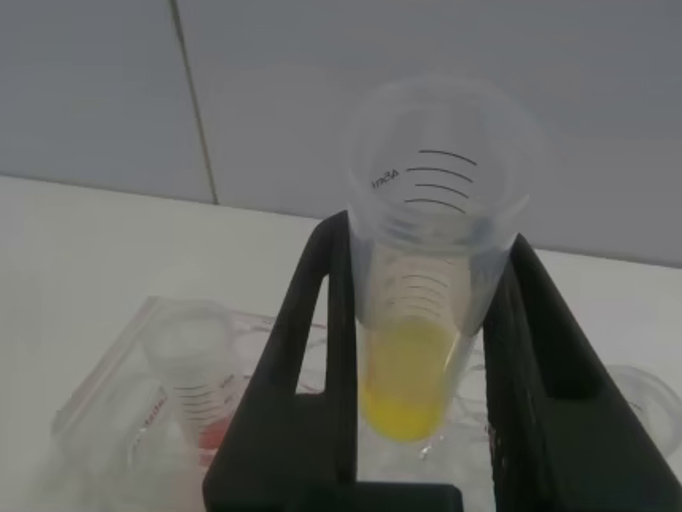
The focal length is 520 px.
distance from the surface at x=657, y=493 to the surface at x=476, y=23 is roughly twelve inches
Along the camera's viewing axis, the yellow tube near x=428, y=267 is four inches out.
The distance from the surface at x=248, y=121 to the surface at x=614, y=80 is ten inches.
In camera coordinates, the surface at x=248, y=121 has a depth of sixteen inches.
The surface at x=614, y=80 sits twelve inches from the camera.
